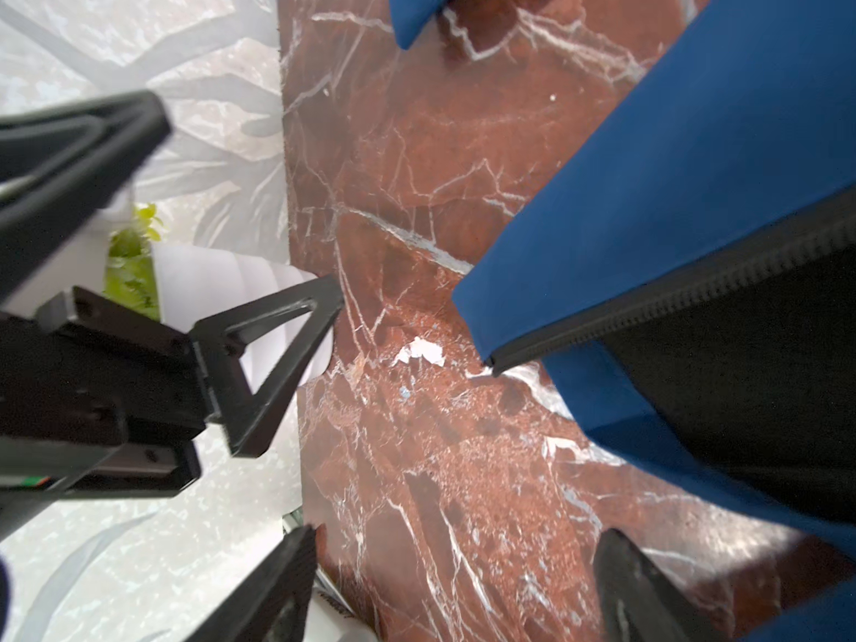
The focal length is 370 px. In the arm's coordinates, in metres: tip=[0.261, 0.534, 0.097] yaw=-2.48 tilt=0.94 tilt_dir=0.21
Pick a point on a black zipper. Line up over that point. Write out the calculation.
Black zipper: pixel (736, 274)
Going straight down, the gripper lands at: (603, 455)
Gap right in the image ≈ 0.049 m
Gap up in the image ≈ 0.062 m
Image right, in the arm's axes = (cos(yaw), sin(yaw)) = (cos(-2.48), sin(-2.48)) = (-0.789, -0.614)
Image up, in the arm's axes = (-sin(yaw), cos(yaw)) = (0.614, -0.789)
Move = gap right · image right + gap up · image up = 0.049 · (-0.789, -0.614) + 0.062 · (0.614, -0.789) = (-0.001, -0.079) m
Target = tip + move = (0.261, 0.534) + (-0.001, -0.079) = (0.260, 0.455) m
Length of the move = √((-0.001)² + (-0.079)²) = 0.079 m
Lined up already (within 0.02 m)? 0.079 ≥ 0.02, so no
